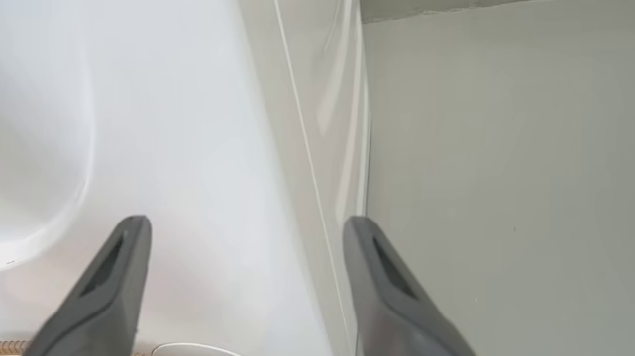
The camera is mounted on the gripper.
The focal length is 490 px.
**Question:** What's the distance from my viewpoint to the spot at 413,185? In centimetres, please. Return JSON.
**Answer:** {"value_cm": 69.9}

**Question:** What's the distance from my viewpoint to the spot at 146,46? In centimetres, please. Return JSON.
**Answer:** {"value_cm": 20.0}

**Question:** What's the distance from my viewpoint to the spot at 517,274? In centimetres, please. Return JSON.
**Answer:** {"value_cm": 57.8}

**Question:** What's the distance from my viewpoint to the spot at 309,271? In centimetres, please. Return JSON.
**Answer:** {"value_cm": 30.5}

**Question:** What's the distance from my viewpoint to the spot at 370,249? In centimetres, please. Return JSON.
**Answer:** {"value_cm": 9.7}

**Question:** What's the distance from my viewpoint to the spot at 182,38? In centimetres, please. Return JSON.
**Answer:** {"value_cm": 19.5}

